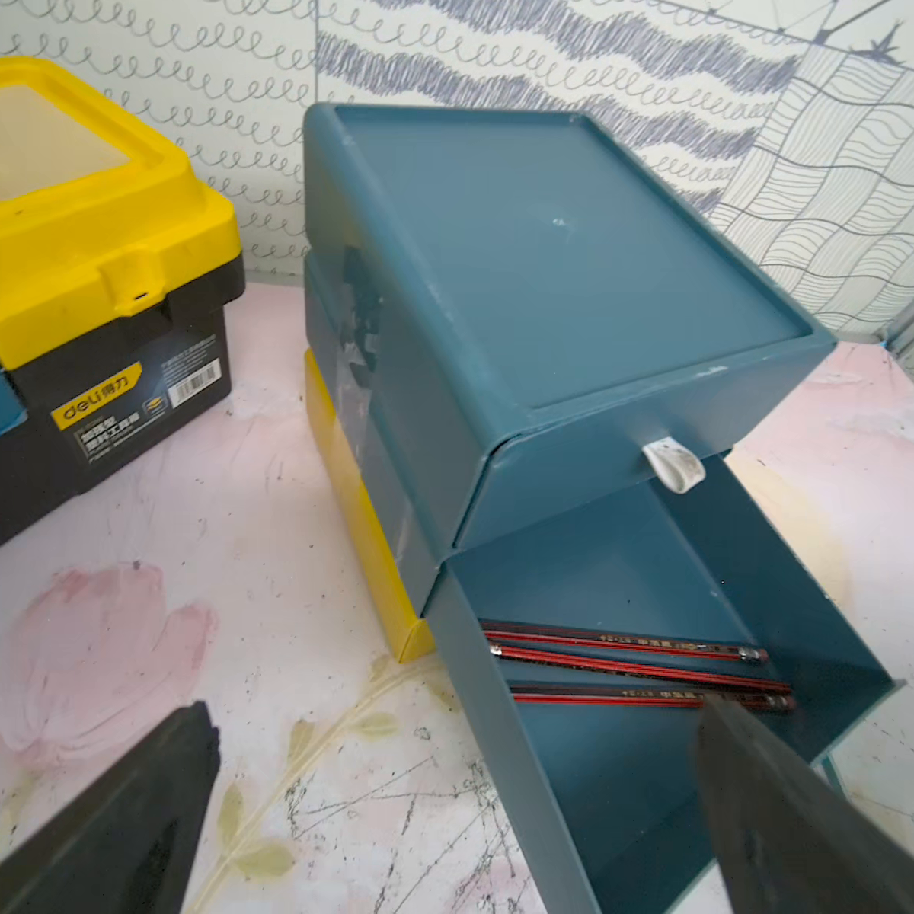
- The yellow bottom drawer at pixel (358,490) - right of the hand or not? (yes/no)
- no
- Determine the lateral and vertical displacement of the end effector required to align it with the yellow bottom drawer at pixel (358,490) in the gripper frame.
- left by 5.8 cm; down by 7.5 cm
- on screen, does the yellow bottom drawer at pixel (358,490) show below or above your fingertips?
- above
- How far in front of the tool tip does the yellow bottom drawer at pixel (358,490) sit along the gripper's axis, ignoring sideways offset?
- 20.3 cm
